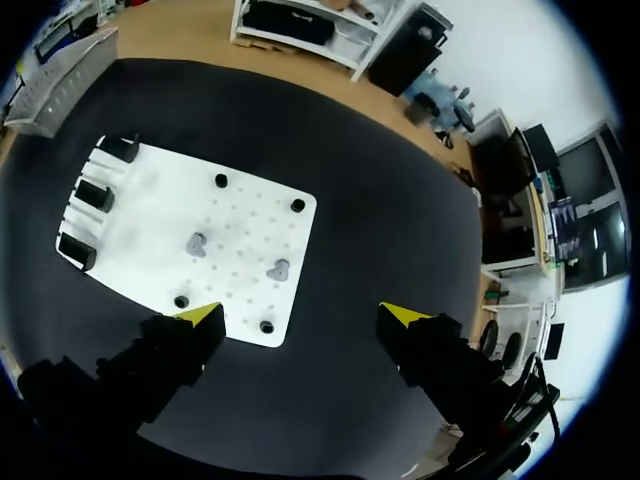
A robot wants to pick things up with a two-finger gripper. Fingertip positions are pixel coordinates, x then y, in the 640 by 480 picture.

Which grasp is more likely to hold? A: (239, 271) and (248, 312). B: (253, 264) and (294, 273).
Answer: B

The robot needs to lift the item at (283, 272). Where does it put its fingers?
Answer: [[270, 252], [278, 293]]

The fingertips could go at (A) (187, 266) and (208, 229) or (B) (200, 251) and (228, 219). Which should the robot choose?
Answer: A

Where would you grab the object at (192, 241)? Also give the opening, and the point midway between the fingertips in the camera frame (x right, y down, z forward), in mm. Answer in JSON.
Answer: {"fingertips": [[188, 267], [213, 233]], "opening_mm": 39, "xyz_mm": [-95, 15, 171]}

